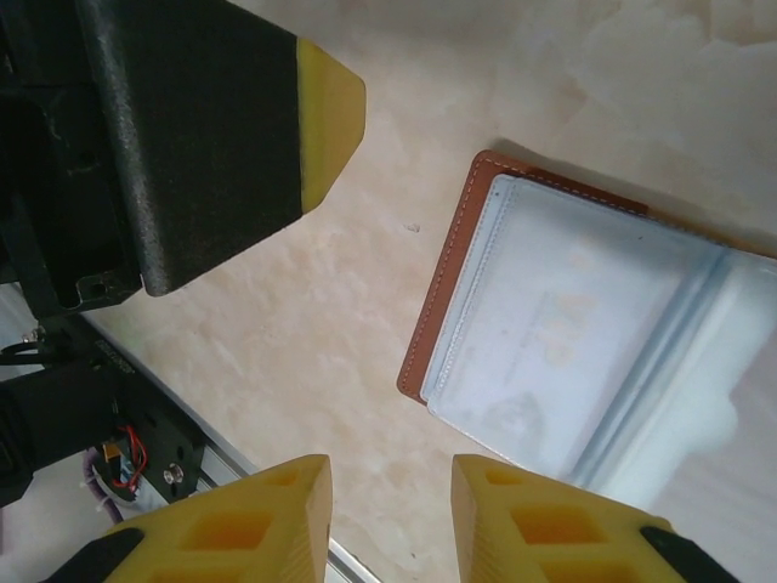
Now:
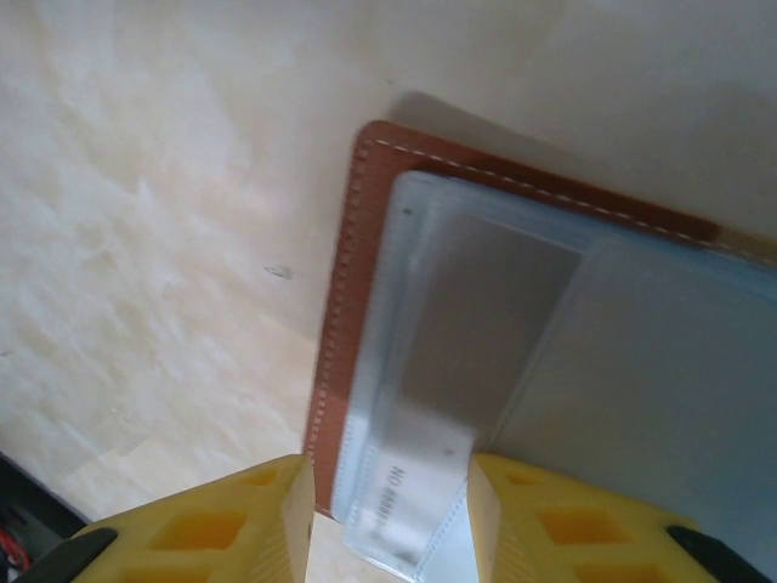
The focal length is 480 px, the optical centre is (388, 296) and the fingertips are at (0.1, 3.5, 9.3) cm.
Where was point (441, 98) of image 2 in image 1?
[517, 143]
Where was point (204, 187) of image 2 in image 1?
[375, 176]
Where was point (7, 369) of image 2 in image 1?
[182, 299]
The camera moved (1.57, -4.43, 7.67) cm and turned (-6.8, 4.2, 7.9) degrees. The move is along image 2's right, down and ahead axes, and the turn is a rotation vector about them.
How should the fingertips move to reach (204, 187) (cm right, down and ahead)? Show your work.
Same point in image 1: (375, 176)
Lens distortion: small
Without the rotation = (375, 176) rotated by (6.8, -4.2, -7.9) degrees = (317, 118)
Parallax in x = 317 - 204 = 113 px
Pixels from centre = 317 - 388 = -71 px
Depth = (focal length · move right - pixels from centre · move ahead) / parallax = (480 · 1.57 - (-71) · 7.67) / 113 = (753.6 - (-544.57)) / 113 = 1298.17 / 113 = 11.5 cm
Right of the camera = (x - centre x) · depth / focal length = (204 - 388) · 11.5 / 480 = -4.4 cm
Down from the camera = (y - centre y) · depth / focal length = (187 - 296) · 11.5 / 480 = -2.6 cm
From the fingertips = (right, down, depth) - fingertips = (-4.4, -2.6, 11.5) - (0.1, 3.5, 9.3) = (-4.5, -6.1, 2.2) cm
Would the fingertips close on that exact spot? no
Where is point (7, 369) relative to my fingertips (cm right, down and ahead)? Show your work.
Same point in image 1: (182, 299)
Lens distortion: small
Without the rotation = (182, 299) rotated by (6.8, -4.2, -7.9) degrees = (137, 273)
Parallax in x = 137 - 7 = 130 px
Pixels from centre = 137 - 388 = -251 px
Depth = (focal length · move right - pixels from centre · move ahead) / parallax = (480 · 1.57 - (-251) · 7.67) / 130 = (753.6 - (-1925.17)) / 130 = 2678.77 / 130 = 20.6 cm
Right of the camera ≈ -16.6 cm
Down from the camera ≈ 3.2 cm
From the fingertips = (right, down, depth) - fingertips = (-16.6, 3.2, 20.6) - (0.1, 3.5, 9.3) = (-16.7, -0.3, 11.3) cm
Would the fingertips close on that exact spot? no
